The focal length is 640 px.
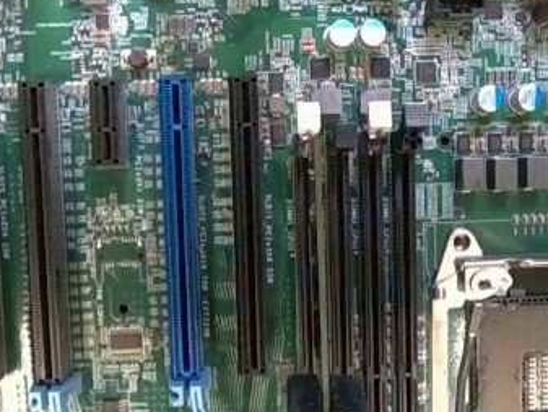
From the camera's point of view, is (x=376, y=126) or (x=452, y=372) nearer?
(x=376, y=126)

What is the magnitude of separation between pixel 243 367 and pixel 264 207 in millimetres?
50

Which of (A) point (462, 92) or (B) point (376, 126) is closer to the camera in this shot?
(B) point (376, 126)

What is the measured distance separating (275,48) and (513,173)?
83mm

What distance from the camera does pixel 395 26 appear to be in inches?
7.94

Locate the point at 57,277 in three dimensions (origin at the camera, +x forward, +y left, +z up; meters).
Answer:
(0.192, 0.065, -0.022)

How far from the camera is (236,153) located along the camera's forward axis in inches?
7.58

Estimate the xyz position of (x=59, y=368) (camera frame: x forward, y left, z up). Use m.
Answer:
(0.191, 0.064, -0.049)

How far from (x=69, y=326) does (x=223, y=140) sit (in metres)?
0.075

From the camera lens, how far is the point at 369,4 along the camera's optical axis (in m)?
0.201

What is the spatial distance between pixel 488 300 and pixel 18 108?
0.156 metres

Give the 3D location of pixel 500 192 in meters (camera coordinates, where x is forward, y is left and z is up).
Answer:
(0.206, -0.073, 0.004)

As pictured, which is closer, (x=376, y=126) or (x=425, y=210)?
(x=376, y=126)

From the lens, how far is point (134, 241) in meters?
0.199

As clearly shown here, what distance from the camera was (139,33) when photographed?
0.197 meters

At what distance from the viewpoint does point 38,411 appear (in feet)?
0.653

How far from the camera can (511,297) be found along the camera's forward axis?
0.671ft

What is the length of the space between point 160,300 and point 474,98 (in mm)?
116

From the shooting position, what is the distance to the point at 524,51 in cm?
20.5

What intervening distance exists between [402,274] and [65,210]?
0.107 meters

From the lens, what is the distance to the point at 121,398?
0.201m
